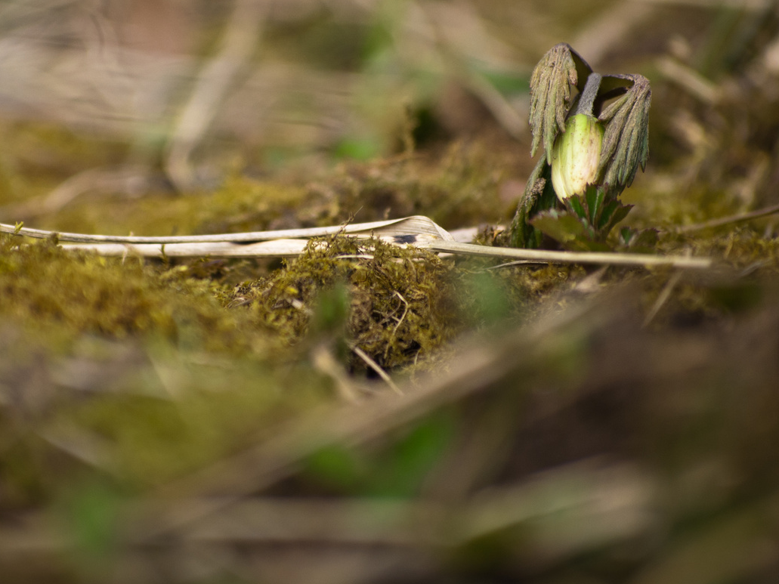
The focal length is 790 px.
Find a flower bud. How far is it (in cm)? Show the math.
Position in the image: (576, 155)
Opposite edges: (563, 199), (587, 115)
Span in the image = √((587 − 563)² + (199 − 115)²) = 87 px
Physical span ≈ 2.0 cm
Distance from the camera = focal length × physical span ÷ span in the image = 790 × 2.0 ÷ 87 = 18.2 cm
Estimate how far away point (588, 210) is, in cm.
18.8
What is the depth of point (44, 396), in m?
0.145
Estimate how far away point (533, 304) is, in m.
0.183
